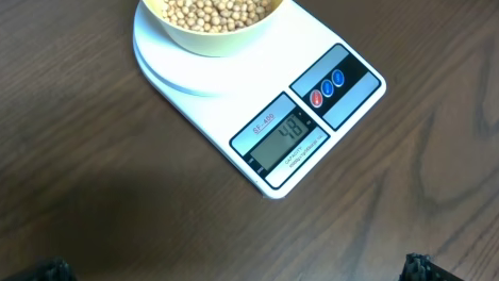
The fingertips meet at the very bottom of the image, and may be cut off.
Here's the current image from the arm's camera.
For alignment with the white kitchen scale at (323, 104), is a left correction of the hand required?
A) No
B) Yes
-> A) No
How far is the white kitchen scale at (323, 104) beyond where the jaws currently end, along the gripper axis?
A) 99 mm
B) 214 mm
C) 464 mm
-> B) 214 mm
